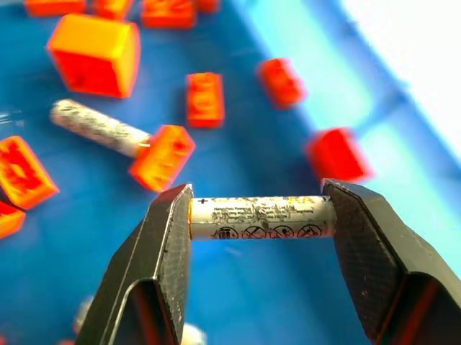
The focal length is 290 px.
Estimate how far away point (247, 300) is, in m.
0.129
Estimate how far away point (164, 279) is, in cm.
6.2
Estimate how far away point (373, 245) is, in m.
0.067
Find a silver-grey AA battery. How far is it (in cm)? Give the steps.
Pixel: (290, 217)
Edge pixels: (189, 219), (335, 216)
Apparent size = √((335 − 189)² + (219 − 216)²) = 146 px
Real size ≈ 4.7 cm
Distance = focal length × real size ÷ apparent size = 290 × 4.7 ÷ 146 = 9.3 cm
